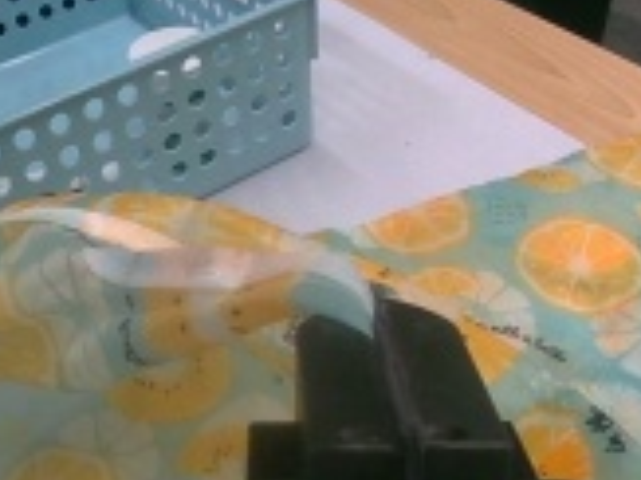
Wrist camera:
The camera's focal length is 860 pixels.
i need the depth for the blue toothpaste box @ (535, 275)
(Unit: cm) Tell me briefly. I can't find the blue toothpaste box in this picture.
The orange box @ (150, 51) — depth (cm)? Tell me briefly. I can't see the orange box here.
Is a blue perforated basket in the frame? yes
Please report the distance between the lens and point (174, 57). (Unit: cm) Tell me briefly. Approximately 34 centimetres.
